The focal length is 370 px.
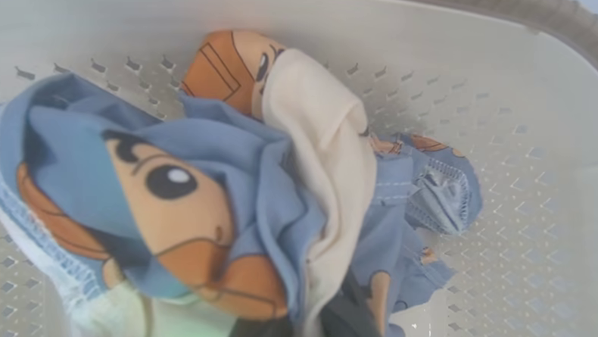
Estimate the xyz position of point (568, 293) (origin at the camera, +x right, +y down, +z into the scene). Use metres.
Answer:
(0.127, 0.059, 0.164)

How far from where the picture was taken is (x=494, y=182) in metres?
0.195

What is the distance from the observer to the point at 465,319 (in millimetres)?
223

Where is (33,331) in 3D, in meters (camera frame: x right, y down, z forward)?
(-0.141, 0.086, 0.194)

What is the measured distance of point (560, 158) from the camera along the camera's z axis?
6.32 inches

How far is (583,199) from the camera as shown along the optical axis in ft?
0.509

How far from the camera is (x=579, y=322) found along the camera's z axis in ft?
0.519

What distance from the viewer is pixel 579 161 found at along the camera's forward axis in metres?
0.153

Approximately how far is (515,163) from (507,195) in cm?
2.0

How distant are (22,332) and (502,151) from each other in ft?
0.858

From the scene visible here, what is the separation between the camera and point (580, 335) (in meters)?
0.157

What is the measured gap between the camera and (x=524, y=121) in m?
0.163

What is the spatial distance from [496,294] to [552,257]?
4.4 centimetres

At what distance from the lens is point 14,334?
18.3cm

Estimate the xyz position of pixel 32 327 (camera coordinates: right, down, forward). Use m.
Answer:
(-0.141, 0.084, 0.194)
